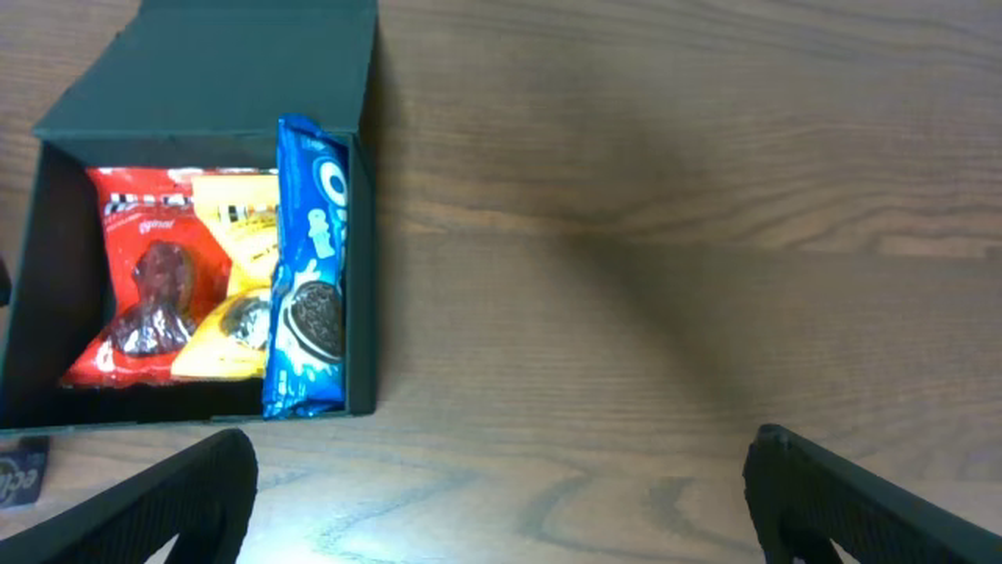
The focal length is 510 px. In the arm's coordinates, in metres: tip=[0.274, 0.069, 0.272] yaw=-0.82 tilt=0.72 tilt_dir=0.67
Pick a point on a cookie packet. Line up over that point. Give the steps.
Cookie packet: at (304, 368)
Where the gripper would land: (470, 441)
Error right in the picture ≈ -0.092 m
Error up in the picture ≈ 0.038 m
Picture right, in the arm's axes = (cos(yaw), sin(yaw)) = (cos(-0.82), sin(-0.82)) = (0.682, -0.731)
Picture up, in the arm's axes = (-sin(yaw), cos(yaw)) = (0.731, 0.682)
Move = error right × picture right + error up × picture up = -0.092 × (0.682, -0.731) + 0.038 × (0.731, 0.682) = (-0.035, 0.093) m
Target = tip + move = (0.274, 0.069) + (-0.035, 0.093) = (0.239, 0.162) m
Length of the move = √((-0.035)² + 0.093²) = 0.099 m
Already lined up (within 0.02 m)? 0.099 ≥ 0.02, so no
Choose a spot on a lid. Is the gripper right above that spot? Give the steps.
Lid: at (213, 65)
Where the gripper would land: (470, 441)
Error right in the picture ≈ -0.198 m
Error up in the picture ≈ 0.266 m
Picture right, in the arm's axes = (cos(yaw), sin(yaw)) = (cos(-0.82), sin(-0.82)) = (0.682, -0.731)
Picture up, in the arm's axes = (-sin(yaw), cos(yaw)) = (0.731, 0.682)
Move = error right × picture right + error up × picture up = -0.198 × (0.682, -0.731) + 0.266 × (0.731, 0.682) = (0.059, 0.326) m
Target = tip + move = (0.274, 0.069) + (0.059, 0.326) = (0.333, 0.395) m
Length of the move = √(0.059² + 0.326²) = 0.331 m
Lined up (within 0.02 m)? 0.331 ≥ 0.02, so no
